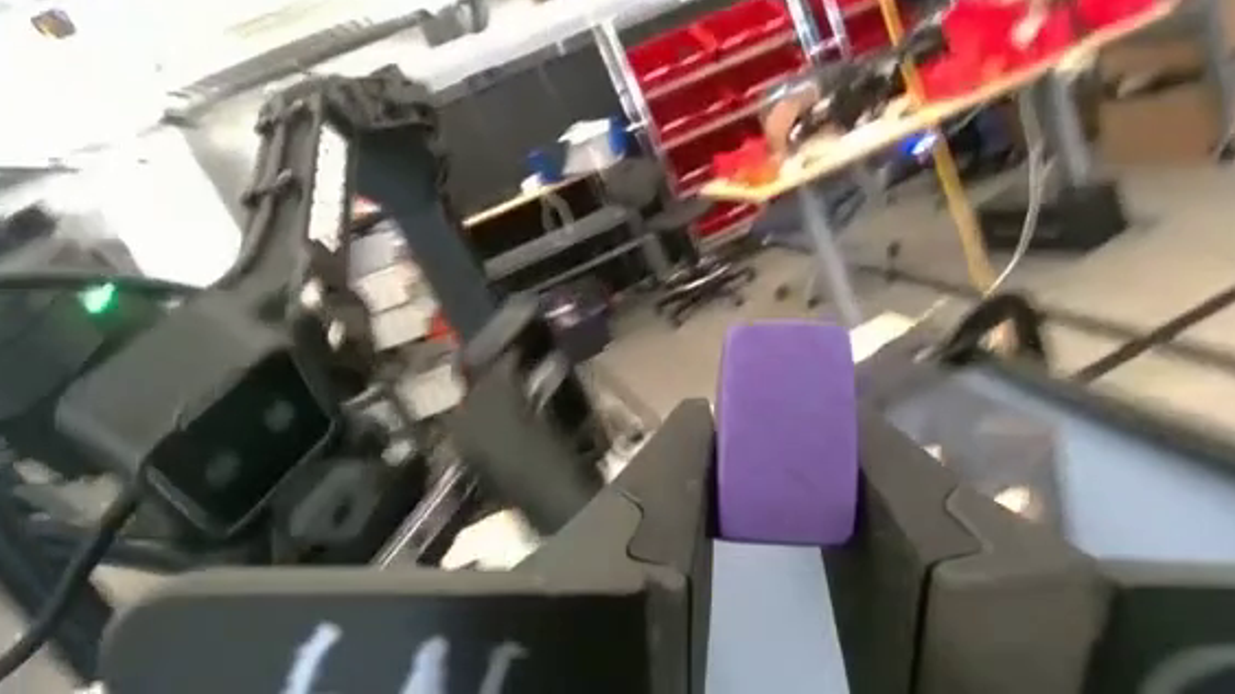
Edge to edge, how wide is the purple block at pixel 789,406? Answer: Approximately 1.6 centimetres.
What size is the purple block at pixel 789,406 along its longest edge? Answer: Approximately 2.5 centimetres.
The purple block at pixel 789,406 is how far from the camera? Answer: Approximately 8.1 centimetres.
